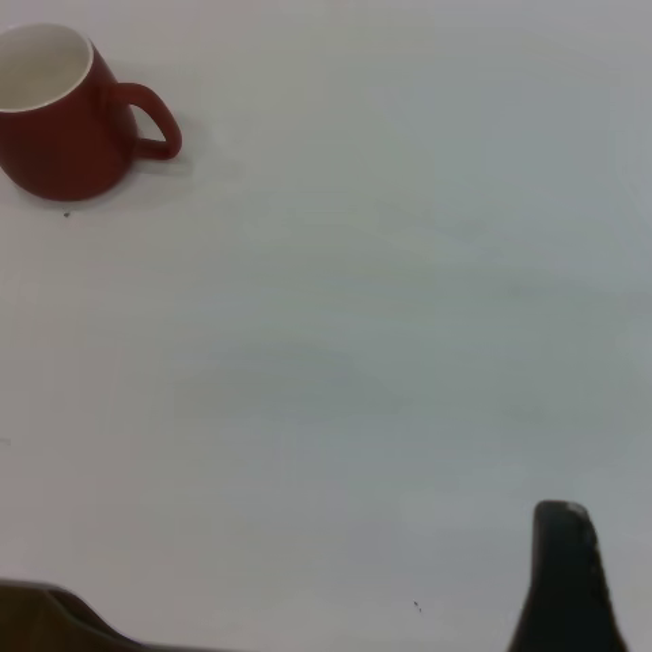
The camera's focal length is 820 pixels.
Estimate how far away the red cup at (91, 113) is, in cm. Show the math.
Physical size ≈ 10.6 cm
Opposite edges: (91, 41), (91, 196)
Apparent size = 196 − 41 = 155 px
Depth = focal length × physical size / apparent size = 820 × 10.6 / 155 = 56.1 cm
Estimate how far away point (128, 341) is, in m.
0.525
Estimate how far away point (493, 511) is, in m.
0.475
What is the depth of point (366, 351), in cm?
52.4
